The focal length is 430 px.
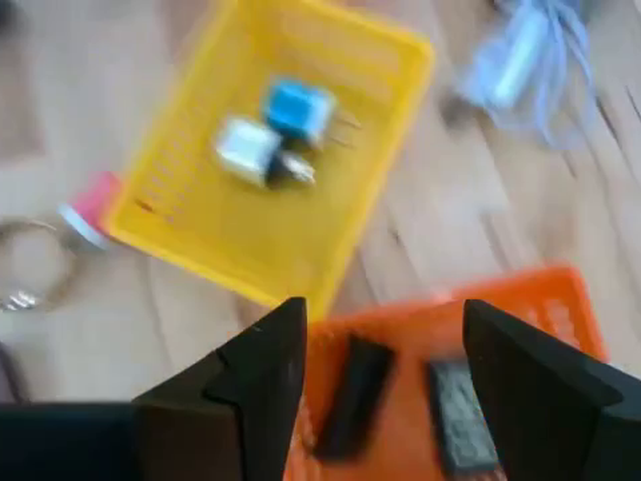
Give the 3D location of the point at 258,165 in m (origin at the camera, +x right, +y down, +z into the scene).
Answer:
(-0.033, -0.041, 0.237)

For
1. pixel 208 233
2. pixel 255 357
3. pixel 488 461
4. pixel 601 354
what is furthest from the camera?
pixel 208 233

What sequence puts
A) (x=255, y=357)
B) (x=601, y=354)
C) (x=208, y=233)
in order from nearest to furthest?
(x=255, y=357) → (x=601, y=354) → (x=208, y=233)

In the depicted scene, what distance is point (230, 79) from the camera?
0.252 meters

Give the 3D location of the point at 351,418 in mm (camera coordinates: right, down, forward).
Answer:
(16, 90, 218)

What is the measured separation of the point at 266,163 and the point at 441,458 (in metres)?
0.183

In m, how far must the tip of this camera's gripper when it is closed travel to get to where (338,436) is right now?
0.134

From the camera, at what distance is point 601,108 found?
26.7cm

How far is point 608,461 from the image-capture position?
5.4 centimetres

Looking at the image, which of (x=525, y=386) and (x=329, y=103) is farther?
(x=329, y=103)

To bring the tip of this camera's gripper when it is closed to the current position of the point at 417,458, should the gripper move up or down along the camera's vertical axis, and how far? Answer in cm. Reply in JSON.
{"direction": "down", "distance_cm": 9.9}

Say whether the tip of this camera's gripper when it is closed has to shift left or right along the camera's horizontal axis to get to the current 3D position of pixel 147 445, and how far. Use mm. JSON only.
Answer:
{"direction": "left", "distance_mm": 32}

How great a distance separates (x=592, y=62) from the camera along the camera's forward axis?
0.895 ft

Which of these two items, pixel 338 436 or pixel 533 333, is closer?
pixel 533 333

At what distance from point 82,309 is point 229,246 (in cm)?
9.2

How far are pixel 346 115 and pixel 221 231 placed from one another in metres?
0.105

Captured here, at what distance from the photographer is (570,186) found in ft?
0.846

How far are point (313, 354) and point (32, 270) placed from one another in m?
0.172

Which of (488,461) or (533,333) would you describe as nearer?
(533,333)

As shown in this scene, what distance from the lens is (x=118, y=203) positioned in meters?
0.210

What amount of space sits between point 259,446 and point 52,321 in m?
0.236

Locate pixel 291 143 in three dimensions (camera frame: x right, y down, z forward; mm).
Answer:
(-16, -55, 251)

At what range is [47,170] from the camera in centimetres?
27.5

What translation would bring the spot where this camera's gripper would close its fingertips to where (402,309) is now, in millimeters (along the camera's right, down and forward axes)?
(20, 11, 84)

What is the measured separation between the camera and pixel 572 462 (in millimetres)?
61

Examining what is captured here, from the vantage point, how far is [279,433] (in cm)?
8.1

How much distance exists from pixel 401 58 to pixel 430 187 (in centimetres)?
7.7
